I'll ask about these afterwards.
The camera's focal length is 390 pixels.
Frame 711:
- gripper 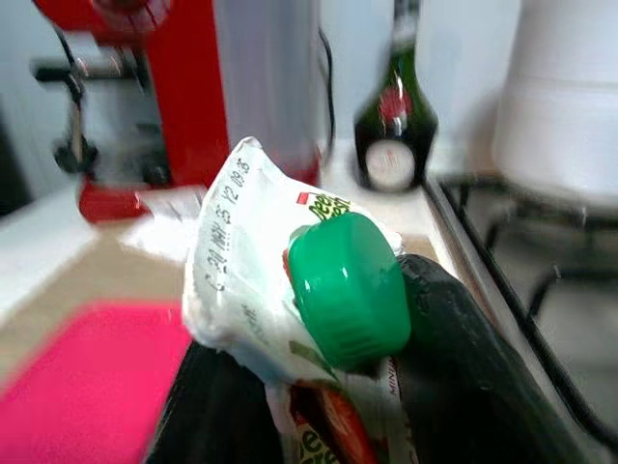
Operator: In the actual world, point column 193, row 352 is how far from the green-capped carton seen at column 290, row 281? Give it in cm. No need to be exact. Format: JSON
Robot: {"estimate_cm": 2}
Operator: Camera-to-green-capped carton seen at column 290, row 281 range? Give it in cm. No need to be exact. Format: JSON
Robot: {"estimate_cm": 7}
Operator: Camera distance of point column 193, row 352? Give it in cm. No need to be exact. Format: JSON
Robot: {"estimate_cm": 6}
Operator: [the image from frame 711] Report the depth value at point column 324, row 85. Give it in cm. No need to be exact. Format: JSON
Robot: {"estimate_cm": 52}
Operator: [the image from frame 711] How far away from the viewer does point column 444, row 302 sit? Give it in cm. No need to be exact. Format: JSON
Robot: {"estimate_cm": 6}
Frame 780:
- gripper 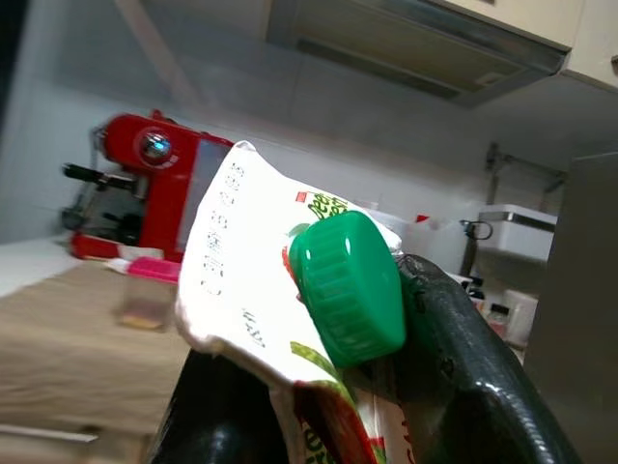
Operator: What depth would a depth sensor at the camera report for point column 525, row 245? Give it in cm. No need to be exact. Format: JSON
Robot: {"estimate_cm": 97}
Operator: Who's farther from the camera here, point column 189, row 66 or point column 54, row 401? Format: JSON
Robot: {"estimate": "point column 189, row 66"}
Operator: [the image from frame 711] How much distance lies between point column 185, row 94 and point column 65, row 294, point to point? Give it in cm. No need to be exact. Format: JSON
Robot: {"estimate_cm": 19}
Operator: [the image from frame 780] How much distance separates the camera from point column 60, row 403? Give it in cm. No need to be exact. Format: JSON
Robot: {"estimate_cm": 36}
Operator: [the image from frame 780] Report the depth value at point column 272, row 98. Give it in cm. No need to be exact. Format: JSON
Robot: {"estimate_cm": 96}
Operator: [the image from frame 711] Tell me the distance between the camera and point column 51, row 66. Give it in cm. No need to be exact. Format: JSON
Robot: {"estimate_cm": 44}
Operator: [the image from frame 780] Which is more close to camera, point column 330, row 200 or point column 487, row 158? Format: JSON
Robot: {"estimate": "point column 330, row 200"}
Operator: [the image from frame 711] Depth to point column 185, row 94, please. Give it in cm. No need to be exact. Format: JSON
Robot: {"estimate_cm": 35}
